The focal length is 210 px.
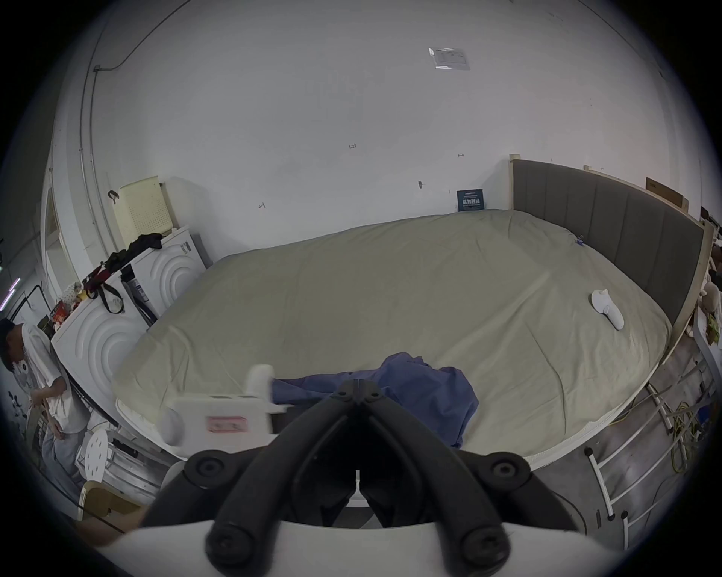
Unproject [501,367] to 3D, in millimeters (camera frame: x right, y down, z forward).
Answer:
(257, 144, 319)

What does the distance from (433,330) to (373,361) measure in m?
0.145

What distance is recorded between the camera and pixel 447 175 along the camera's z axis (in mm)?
1071

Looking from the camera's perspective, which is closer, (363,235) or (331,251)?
(331,251)

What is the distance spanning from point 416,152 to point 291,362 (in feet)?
3.880

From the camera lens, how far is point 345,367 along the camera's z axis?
0.405 m

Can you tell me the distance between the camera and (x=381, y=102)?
0.868 metres

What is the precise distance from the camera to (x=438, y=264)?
0.652 meters

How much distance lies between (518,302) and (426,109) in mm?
1116

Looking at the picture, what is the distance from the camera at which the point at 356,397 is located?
3.42 inches

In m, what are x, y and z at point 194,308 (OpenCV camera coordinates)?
(-0.735, 0.089, 0.757)

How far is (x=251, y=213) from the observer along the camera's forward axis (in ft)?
4.039

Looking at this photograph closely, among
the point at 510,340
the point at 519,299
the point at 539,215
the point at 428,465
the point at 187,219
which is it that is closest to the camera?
the point at 428,465

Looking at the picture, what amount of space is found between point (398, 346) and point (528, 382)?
26.6cm

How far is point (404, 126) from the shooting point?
935mm

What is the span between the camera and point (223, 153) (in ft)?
3.290

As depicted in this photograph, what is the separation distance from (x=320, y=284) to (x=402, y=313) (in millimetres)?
311

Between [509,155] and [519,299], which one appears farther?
[509,155]

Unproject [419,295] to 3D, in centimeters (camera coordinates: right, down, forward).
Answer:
(15.3, 1.8, 54.3)

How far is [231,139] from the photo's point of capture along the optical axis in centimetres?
95.6

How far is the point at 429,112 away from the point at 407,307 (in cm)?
111.6

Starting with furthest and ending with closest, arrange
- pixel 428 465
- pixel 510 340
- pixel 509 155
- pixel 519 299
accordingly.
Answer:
pixel 509 155 → pixel 519 299 → pixel 510 340 → pixel 428 465

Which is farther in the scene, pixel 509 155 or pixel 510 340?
pixel 509 155
